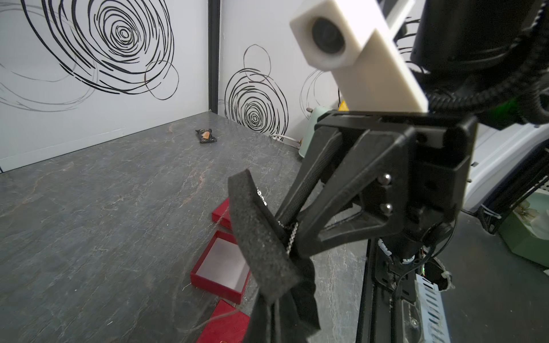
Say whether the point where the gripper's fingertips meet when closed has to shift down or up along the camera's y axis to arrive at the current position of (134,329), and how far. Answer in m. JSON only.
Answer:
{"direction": "down", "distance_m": 0.134}

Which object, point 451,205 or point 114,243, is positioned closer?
point 451,205

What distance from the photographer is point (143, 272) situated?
295 mm

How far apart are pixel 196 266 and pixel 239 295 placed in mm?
77

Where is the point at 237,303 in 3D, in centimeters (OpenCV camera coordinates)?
(-5.2, 17.9, 28.2)

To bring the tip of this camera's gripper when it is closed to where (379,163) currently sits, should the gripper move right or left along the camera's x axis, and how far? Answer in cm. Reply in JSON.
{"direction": "right", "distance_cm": 5.8}

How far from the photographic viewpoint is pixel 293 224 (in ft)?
0.378

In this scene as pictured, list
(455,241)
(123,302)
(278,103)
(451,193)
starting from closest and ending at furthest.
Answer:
(451,193), (123,302), (455,241), (278,103)

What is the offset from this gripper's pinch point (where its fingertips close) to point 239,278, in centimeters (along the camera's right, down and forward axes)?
(-5.5, 11.1, 22.0)

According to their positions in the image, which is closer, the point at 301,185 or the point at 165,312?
the point at 301,185

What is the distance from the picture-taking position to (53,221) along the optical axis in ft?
1.081

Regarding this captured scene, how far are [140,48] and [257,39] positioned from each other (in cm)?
36.4

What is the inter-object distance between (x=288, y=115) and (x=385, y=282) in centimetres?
57.2

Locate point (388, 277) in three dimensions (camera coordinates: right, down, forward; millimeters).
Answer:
(213, 180, 352)

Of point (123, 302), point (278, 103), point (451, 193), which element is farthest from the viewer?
point (278, 103)

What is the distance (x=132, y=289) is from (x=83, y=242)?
0.410 feet

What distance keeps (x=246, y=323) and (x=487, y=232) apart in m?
0.675

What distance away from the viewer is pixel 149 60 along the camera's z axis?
585 mm

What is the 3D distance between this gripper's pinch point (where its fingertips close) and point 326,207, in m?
0.046

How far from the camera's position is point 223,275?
1.029ft

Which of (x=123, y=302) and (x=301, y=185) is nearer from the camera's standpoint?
(x=301, y=185)

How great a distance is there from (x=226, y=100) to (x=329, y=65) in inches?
32.04

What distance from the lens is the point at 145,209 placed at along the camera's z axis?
38.4 centimetres

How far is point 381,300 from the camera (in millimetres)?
325

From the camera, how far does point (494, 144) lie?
0.294 m

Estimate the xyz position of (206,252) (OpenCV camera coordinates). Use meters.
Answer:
(-0.109, 0.122, 0.316)

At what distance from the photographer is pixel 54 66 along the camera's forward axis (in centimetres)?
42.8
